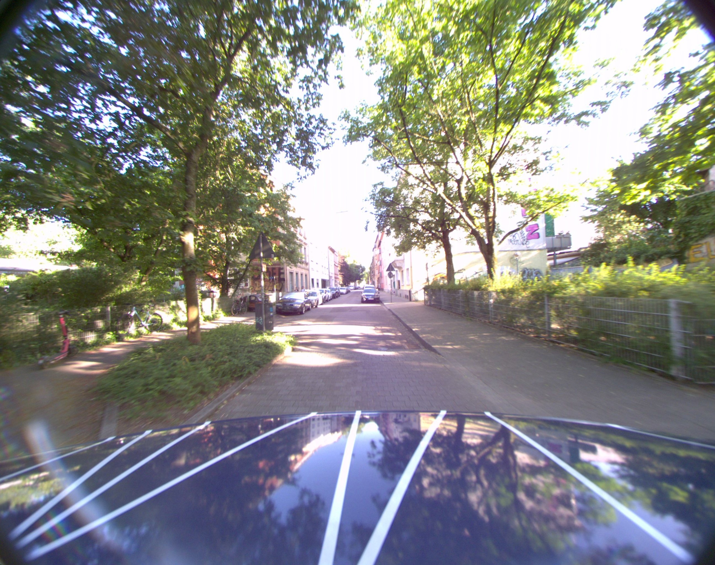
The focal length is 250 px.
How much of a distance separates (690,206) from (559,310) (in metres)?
12.8

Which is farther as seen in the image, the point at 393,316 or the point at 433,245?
the point at 433,245

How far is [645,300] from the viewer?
4480 millimetres

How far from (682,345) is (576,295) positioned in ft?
6.55

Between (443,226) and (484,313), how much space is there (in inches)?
265

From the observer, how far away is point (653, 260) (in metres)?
12.6

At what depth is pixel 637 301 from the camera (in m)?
4.79

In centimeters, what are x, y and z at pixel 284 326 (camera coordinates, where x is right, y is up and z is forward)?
(-350, -194, 1179)

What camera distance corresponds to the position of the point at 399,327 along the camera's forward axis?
10720mm

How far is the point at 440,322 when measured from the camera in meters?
10.4

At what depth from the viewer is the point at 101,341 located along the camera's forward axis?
25.1 ft

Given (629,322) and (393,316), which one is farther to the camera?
(393,316)

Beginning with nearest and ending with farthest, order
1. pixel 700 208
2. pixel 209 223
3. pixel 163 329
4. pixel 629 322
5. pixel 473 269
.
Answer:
pixel 629 322 < pixel 209 223 < pixel 163 329 < pixel 700 208 < pixel 473 269

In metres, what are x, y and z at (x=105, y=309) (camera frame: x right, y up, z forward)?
(-8.76, -0.85, 8.67)

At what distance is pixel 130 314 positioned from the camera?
8.53 m

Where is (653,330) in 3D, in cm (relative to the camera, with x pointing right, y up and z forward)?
(441, -67, 376)

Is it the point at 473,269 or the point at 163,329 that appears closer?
the point at 163,329

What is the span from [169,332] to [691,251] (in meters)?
22.8

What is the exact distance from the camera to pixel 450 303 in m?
13.0

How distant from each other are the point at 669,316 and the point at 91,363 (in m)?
11.5

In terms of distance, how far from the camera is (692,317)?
325 centimetres

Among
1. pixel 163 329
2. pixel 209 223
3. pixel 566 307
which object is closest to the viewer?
pixel 566 307

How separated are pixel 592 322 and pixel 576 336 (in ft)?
1.52
